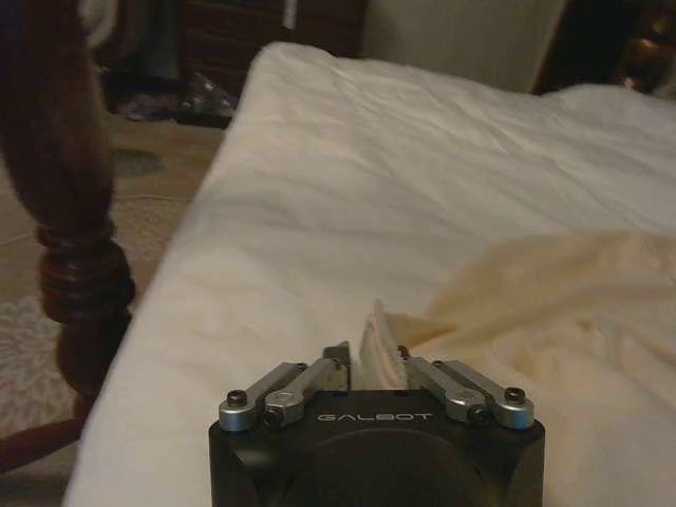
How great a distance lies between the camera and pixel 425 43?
3233 mm

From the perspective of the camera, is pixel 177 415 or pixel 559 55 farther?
pixel 559 55

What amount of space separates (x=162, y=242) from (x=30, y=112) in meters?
1.104

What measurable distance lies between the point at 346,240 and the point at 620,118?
1343 millimetres

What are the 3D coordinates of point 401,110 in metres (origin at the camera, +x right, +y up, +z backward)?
(0.126, 0.301, -0.841)

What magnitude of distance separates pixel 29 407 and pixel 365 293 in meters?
0.911

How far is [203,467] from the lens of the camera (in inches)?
6.71

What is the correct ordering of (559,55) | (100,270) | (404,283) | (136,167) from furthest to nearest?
(559,55) > (136,167) > (100,270) > (404,283)

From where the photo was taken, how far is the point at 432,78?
1.352 m

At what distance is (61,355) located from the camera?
53.4 centimetres

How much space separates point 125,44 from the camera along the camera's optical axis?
2.399m

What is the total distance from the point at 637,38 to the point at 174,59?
2.890m

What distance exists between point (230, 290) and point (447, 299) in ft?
0.477

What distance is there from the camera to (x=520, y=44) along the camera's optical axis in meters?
3.316

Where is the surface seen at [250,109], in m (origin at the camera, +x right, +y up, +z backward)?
(-0.149, 0.251, -0.696)

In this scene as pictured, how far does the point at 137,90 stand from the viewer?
2862 millimetres

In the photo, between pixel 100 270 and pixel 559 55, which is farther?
pixel 559 55

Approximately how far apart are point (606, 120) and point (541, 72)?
97.10 inches

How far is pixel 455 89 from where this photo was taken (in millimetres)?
1266

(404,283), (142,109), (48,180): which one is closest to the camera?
(404,283)

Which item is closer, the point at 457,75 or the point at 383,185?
the point at 383,185

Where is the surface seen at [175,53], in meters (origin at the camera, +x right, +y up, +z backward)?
(-1.062, 1.334, -2.680)

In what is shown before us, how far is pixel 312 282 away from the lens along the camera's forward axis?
0.287 metres
